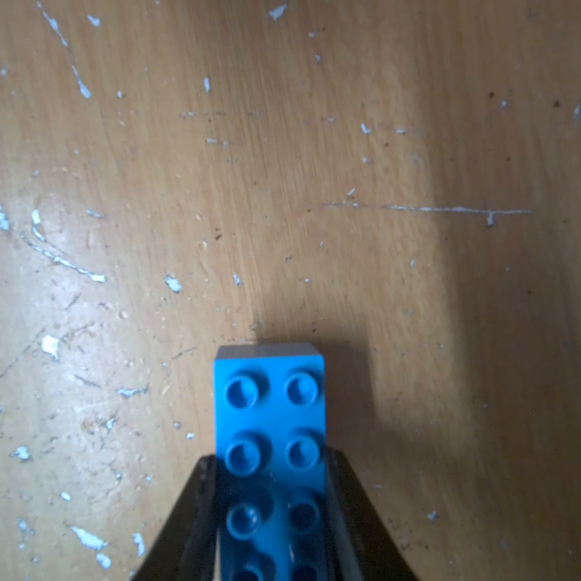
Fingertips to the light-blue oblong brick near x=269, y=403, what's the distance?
~2.4 cm
